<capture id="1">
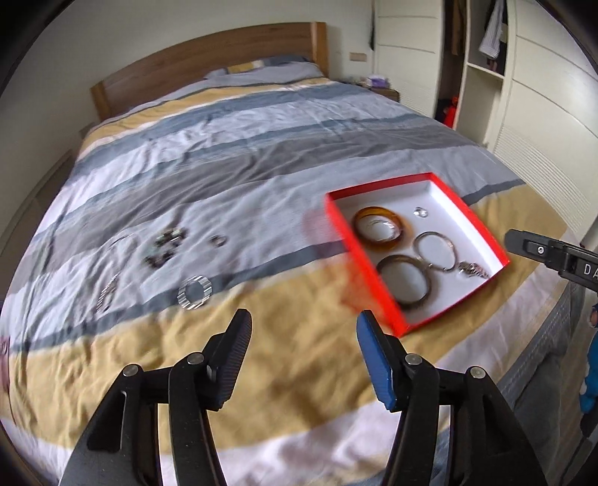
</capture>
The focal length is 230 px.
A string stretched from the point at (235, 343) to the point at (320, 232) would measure 24 cm.
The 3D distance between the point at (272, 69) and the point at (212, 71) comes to 45 cm.
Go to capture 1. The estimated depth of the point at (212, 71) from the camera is 116 cm.
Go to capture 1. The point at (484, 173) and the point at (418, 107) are 136 cm apart.
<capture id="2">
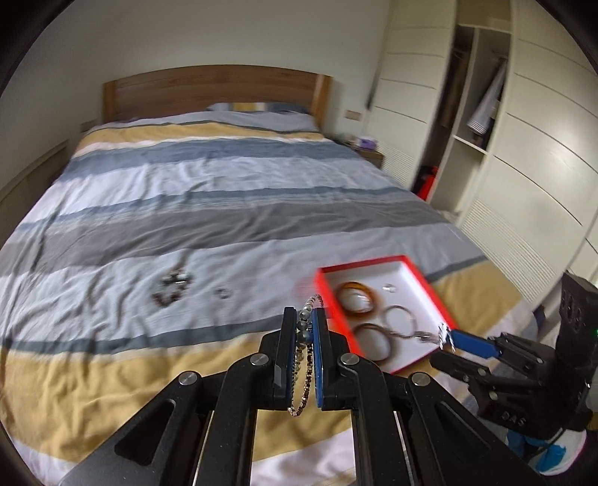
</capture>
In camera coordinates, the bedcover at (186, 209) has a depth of 52 cm.
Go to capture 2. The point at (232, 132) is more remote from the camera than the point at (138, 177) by 55 cm.
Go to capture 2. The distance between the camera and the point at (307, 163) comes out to 93 cm.
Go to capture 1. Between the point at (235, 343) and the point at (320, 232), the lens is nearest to the point at (235, 343).
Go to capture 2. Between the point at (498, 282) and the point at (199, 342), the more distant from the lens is the point at (498, 282).
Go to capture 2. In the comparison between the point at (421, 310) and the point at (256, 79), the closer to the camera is the point at (421, 310).
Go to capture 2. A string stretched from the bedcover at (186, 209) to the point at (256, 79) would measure 147 cm.
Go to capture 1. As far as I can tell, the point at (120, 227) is 35 cm from the camera.
